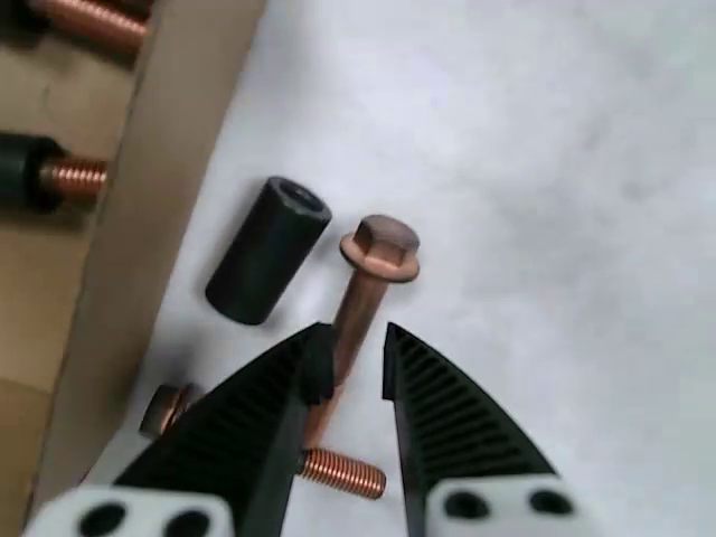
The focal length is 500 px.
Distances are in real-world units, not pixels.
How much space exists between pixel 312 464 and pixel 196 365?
0.046 meters

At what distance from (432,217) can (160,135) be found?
6.9cm

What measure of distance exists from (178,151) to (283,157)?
30mm

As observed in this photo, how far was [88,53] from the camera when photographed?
0.398 ft

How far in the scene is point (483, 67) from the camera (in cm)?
12.0

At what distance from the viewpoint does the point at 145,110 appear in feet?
0.277

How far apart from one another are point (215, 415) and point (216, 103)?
0.069m

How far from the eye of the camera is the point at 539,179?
128 mm

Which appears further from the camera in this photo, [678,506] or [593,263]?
[678,506]

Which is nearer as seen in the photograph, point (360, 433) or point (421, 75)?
point (421, 75)

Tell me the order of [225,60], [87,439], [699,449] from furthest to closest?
[699,449]
[87,439]
[225,60]

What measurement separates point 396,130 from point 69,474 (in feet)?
0.398

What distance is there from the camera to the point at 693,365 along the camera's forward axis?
144 mm

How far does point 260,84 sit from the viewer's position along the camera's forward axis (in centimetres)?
12.4

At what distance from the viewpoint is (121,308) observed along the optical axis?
115mm

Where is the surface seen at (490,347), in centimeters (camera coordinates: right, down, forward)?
(3.8, 2.3, 14.6)

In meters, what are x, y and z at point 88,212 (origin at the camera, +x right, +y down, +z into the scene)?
(-0.073, -0.015, 0.136)

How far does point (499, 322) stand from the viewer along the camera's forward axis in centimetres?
14.3

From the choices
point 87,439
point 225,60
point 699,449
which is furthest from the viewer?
point 699,449

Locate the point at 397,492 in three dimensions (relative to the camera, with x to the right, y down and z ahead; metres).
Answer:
(0.013, 0.074, 0.166)

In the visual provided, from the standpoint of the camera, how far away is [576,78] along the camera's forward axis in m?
0.120

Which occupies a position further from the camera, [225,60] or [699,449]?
[699,449]
